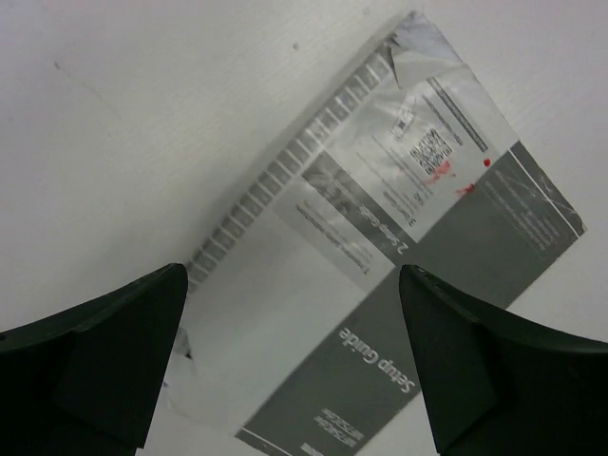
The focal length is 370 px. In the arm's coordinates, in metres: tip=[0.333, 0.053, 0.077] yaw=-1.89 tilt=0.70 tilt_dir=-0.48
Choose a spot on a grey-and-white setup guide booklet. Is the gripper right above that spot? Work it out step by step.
Grey-and-white setup guide booklet: at (406, 170)
Going straight down, the gripper lands at: (281, 236)
Gap right in the image: about 0.075 m
Gap up in the image: about 0.037 m
Image right, in the arm's axes = (cos(yaw), sin(yaw)) = (cos(-1.89), sin(-1.89)) = (-0.314, -0.949)
Image up, in the arm's axes = (-sin(yaw), cos(yaw)) = (0.949, -0.314)
Move = gap right * image right + gap up * image up = 0.075 * (-0.314, -0.949) + 0.037 * (0.949, -0.314) = (0.012, -0.083) m
New position = tip + move = (0.333, 0.053) + (0.012, -0.083) = (0.345, -0.030) m
Distance to move = sqrt(0.012^2 + (-0.083)^2) = 0.084 m
Lined up (within 0.02 m)? 0.084 >= 0.02, so no
